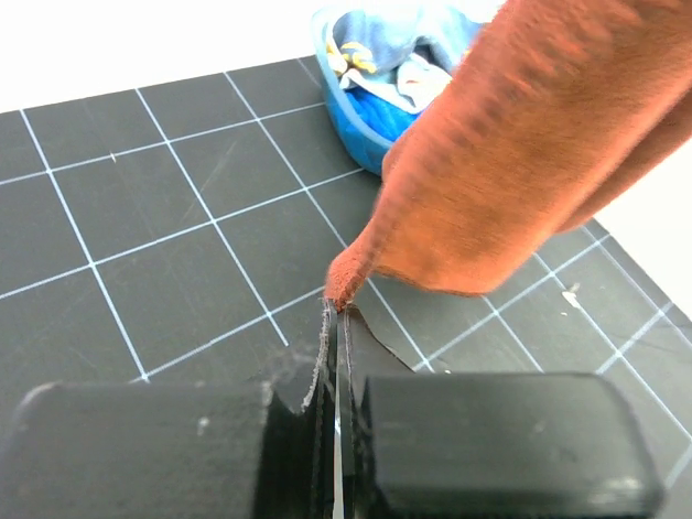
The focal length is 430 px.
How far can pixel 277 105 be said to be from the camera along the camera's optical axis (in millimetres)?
515

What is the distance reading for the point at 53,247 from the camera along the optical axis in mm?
358

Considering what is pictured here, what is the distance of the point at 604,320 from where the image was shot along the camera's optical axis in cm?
48.5

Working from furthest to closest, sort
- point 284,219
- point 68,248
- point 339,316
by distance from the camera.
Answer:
point 284,219
point 68,248
point 339,316

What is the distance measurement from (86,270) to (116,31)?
251 millimetres

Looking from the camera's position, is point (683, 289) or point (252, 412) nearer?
point (252, 412)

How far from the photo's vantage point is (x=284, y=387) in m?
0.078

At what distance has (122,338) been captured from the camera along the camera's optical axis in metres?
0.337

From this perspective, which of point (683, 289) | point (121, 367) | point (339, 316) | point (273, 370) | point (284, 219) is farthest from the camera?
point (683, 289)

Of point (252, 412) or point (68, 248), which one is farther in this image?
point (68, 248)

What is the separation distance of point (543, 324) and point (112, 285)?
16.48 inches

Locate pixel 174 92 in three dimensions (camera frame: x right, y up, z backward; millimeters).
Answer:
(-192, 187, -482)

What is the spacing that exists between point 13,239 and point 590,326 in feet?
1.850

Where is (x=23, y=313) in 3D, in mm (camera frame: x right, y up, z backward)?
(-246, -41, -326)

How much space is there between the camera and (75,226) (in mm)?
372

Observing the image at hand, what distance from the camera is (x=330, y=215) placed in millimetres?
453

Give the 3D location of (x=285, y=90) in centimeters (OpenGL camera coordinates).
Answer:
(-7.4, 20.7, -53.1)

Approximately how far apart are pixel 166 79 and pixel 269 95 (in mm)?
115

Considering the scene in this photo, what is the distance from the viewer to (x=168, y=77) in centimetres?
49.0

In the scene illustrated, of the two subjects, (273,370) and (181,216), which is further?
(181,216)

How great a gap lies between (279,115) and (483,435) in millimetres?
517

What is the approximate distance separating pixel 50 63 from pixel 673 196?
2.388 feet

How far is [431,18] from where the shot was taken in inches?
19.50
